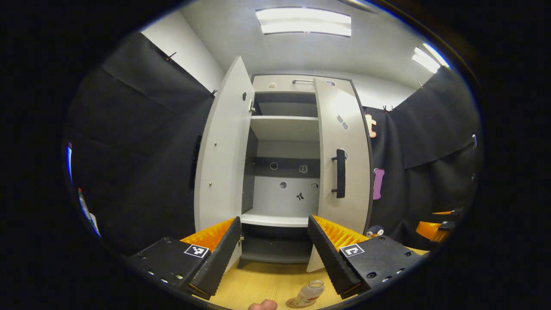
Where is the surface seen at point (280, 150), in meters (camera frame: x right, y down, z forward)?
(0.037, -0.038, 0.755)

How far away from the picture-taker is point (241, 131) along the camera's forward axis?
0.440 meters

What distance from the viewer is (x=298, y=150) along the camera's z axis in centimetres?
74.7

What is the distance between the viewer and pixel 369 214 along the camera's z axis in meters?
0.359

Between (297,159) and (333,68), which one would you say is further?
(333,68)

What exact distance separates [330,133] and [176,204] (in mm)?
1013

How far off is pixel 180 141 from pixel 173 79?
21.70 inches

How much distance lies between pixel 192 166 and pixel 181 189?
0.226 metres

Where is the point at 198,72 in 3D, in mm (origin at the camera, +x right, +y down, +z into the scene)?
(-1067, -1348, 1362)

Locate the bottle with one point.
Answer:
(308, 293)

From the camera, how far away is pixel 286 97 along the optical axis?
60.2cm

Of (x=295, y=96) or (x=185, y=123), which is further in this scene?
(x=185, y=123)

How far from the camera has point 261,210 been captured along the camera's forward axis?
688mm

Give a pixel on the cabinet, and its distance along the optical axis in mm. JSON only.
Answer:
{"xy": [286, 172], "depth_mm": 725}

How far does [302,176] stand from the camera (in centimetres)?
71.2

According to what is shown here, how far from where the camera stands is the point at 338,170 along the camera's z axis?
14.50 inches

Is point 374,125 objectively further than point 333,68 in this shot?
No

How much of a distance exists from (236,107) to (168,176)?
732 mm

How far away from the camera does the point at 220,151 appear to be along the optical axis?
0.977 ft
